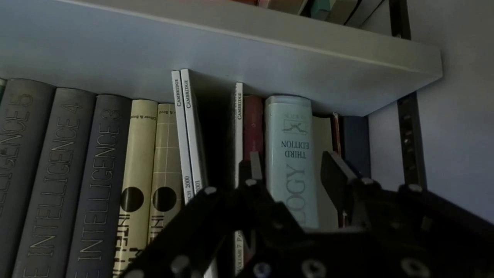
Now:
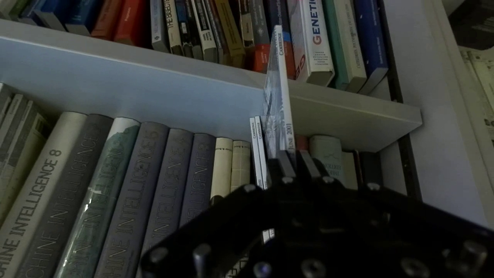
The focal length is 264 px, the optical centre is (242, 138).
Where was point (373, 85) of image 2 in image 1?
[368, 12]
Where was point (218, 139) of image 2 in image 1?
[135, 102]
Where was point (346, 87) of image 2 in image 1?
[327, 15]
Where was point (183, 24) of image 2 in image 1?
out of view
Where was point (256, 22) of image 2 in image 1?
out of view
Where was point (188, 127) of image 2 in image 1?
[86, 86]
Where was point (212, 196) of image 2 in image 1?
[124, 189]
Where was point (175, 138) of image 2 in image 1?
[63, 104]
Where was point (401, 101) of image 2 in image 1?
[408, 37]
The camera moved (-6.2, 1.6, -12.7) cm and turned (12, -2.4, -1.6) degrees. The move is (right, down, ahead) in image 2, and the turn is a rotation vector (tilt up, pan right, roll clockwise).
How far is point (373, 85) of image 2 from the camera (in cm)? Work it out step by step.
Same point in image 1: (368, 12)
Lens distortion: small
With the camera's turn undone = (368, 12) rotated by (-12, 2.4, 1.6) degrees = (375, 76)
Disparity in y = 76 − 85 = -9 px, too small to triangulate
Depth by eye ≈ 42.8 cm
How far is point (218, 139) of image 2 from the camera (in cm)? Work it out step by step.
Same point in image 1: (135, 102)
Lens distortion: small
With the camera's turn undone = (135, 102) rotated by (-12, 2.4, 1.6) degrees = (149, 155)
Disparity in x = 149 − 218 = -69 px
Pixels from centre = 149 − 242 = -93 px
Depth = (focal length × move right − pixels from centre × move ahead) ÷ disparity = (264 × (-6.2) − (-93) × (-12.7)) ÷ (-69) = (-1636.8 − 1181.1) ÷ (-69) = -2817.9 ÷ (-69) = 40.8 cm
